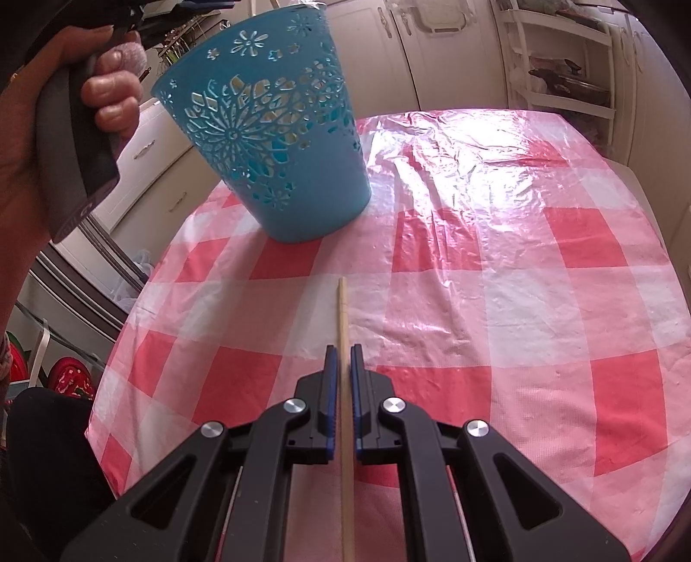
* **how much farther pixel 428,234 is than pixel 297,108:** 43 millimetres
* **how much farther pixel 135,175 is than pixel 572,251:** 685 millimetres
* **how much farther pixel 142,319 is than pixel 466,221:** 59 millimetres
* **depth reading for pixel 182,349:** 175 millimetres
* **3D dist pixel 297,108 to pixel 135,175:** 1184 millimetres
